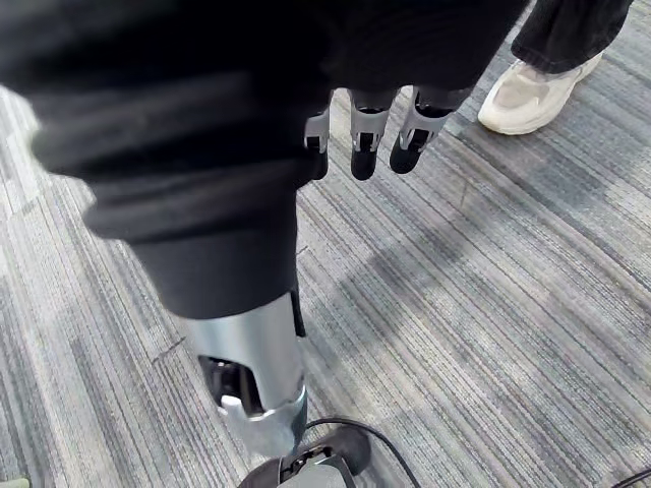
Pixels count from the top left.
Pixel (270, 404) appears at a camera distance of 73 millimeters.
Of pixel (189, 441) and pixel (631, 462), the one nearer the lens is pixel (631, 462).
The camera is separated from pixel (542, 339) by 411 millimeters.
